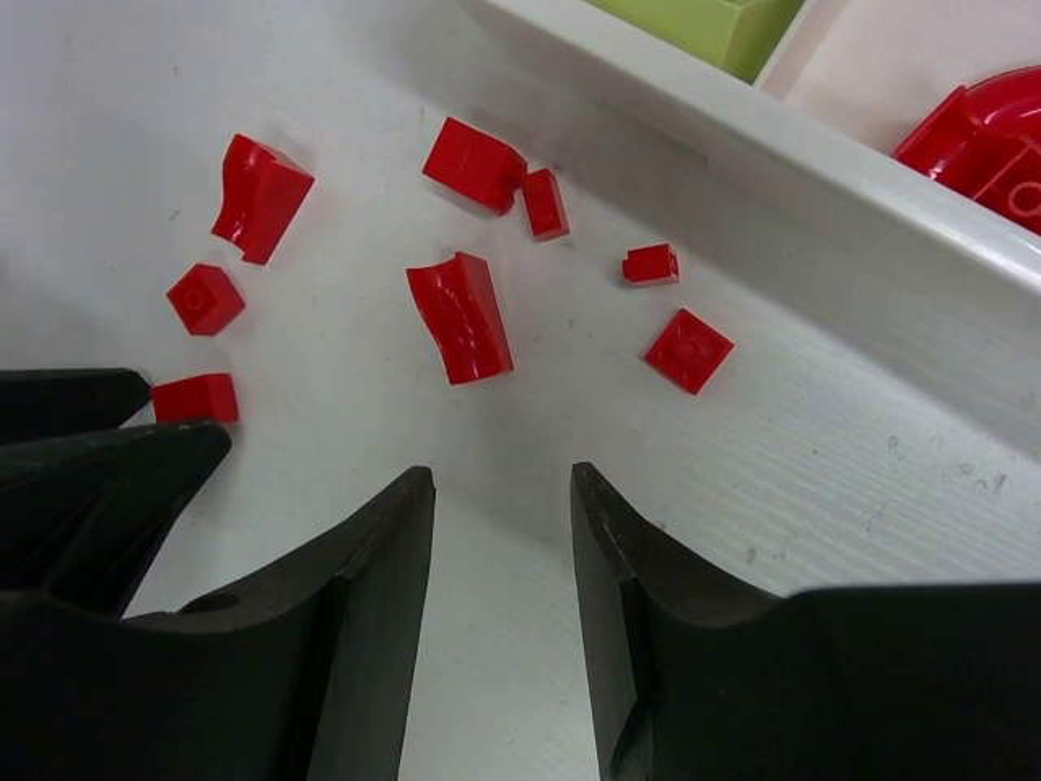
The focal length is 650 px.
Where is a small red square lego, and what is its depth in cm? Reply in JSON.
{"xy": [688, 350], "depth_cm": 16.0}
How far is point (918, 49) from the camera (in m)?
0.140
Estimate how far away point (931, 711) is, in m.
0.030
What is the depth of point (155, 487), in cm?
17.5
